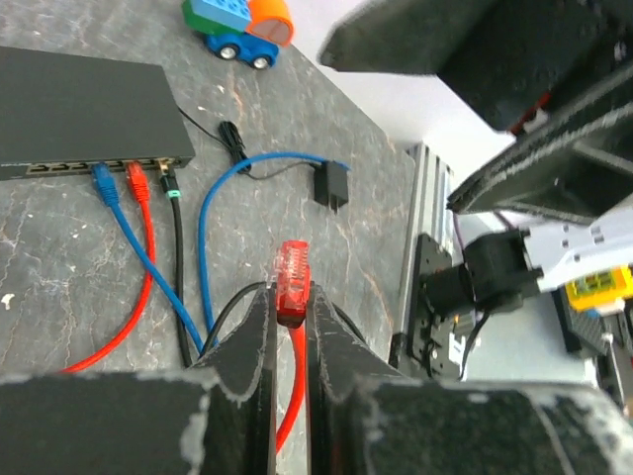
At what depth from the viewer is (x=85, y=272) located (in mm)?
314

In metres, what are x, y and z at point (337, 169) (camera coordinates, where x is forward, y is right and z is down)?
(0.531, 0.026, -0.084)

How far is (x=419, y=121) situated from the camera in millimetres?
738

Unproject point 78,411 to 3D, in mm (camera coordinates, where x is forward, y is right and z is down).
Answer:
(31, -18, 13)

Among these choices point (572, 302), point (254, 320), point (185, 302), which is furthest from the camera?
point (572, 302)

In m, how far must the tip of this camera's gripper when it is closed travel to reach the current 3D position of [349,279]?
0.359

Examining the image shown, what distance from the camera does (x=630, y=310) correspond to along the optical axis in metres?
3.944

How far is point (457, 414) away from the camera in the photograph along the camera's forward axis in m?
0.032

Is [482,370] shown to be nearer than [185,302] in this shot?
No

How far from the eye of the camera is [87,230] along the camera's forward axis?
1.072 ft

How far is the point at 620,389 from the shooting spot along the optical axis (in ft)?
2.783

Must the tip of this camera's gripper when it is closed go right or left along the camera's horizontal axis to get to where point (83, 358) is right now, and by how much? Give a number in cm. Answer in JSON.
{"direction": "left", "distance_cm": 15.4}

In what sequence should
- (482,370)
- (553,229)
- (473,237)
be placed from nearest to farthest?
(553,229), (482,370), (473,237)

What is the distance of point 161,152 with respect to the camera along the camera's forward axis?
0.370 metres

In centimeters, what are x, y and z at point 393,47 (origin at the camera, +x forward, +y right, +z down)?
(14.9, 2.6, -6.6)

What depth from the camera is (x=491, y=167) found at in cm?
11.1

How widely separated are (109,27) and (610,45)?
43.1cm

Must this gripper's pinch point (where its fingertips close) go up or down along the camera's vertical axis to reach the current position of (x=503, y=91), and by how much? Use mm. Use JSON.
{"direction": "up", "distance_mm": 77}

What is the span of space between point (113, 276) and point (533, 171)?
0.303 meters

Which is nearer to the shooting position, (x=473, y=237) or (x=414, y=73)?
(x=414, y=73)

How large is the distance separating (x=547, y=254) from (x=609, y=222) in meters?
0.065

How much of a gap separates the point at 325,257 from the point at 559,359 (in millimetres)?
556

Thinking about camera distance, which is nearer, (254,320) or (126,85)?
(254,320)

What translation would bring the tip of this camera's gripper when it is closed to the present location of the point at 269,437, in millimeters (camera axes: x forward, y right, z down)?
(-98, 3, 5)

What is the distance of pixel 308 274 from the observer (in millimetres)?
111

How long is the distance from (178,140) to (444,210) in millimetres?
475

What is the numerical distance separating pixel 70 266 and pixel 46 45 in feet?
0.678
